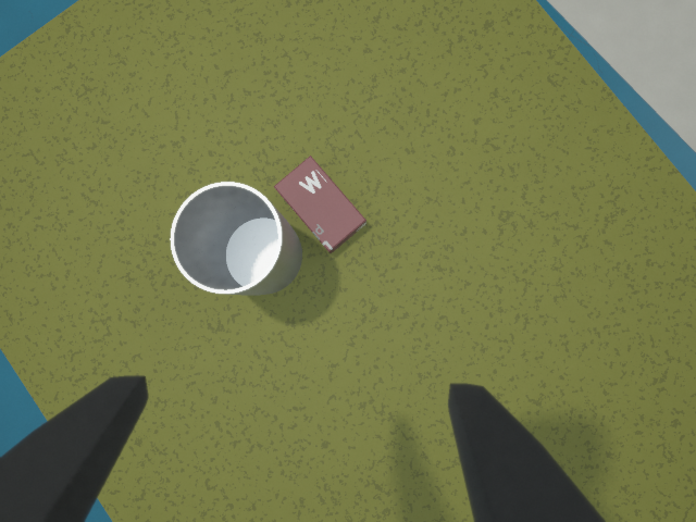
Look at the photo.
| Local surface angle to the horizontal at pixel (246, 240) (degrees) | 0° |
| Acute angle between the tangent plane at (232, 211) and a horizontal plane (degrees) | 89° |
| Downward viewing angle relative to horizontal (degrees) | 84° |
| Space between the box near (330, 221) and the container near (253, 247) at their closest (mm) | 8 mm |
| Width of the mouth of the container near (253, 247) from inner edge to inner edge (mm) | 53 mm |
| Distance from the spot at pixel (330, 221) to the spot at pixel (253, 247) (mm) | 56 mm |
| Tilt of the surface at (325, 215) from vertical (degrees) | 90° |
